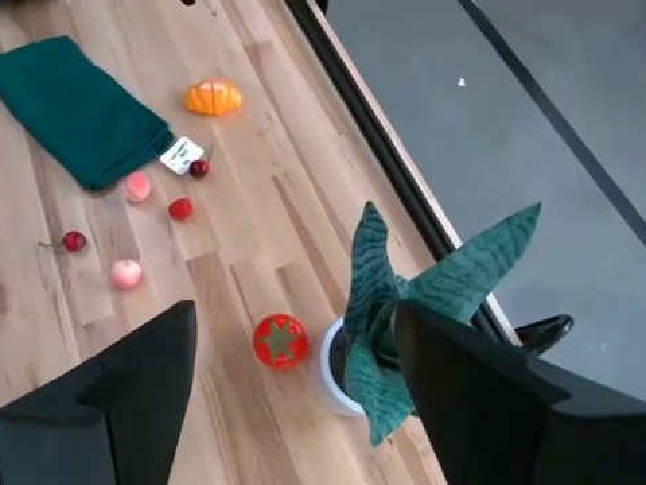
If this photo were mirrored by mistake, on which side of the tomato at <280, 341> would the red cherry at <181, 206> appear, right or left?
right
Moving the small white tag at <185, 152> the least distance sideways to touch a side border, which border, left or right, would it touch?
left
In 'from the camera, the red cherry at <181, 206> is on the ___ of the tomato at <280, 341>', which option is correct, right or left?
left
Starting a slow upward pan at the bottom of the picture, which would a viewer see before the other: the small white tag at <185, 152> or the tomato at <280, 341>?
the tomato
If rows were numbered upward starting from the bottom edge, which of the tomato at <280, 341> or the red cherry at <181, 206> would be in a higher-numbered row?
the red cherry
